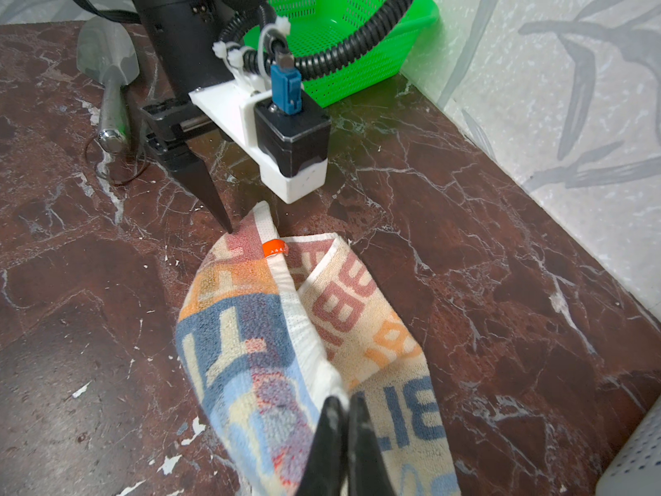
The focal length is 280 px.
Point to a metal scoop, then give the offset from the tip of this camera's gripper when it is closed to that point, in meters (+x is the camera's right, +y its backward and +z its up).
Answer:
[108,81], offset (-0.278, -0.266, 0.246)

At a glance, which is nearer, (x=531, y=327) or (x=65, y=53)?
(x=531, y=327)

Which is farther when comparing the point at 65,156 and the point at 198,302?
the point at 65,156

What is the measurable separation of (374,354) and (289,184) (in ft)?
0.514

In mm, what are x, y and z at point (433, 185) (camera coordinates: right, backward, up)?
(140, -371, 78)

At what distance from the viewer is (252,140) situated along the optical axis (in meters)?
0.152

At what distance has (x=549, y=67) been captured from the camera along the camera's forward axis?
1.159 ft

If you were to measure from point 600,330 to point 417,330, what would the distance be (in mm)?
214

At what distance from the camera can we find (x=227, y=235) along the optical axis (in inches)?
10.37

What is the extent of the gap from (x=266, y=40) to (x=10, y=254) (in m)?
0.287

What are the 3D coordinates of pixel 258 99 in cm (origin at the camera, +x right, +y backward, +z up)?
(-3.6, -14.4, 7.0)

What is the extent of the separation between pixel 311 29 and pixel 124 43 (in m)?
0.302

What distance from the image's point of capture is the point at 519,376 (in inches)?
10.09

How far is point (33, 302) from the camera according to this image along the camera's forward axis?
234mm

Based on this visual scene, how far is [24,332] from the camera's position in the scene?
22.3cm

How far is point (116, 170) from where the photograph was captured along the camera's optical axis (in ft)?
1.021

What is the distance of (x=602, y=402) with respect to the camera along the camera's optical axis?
25.4 centimetres
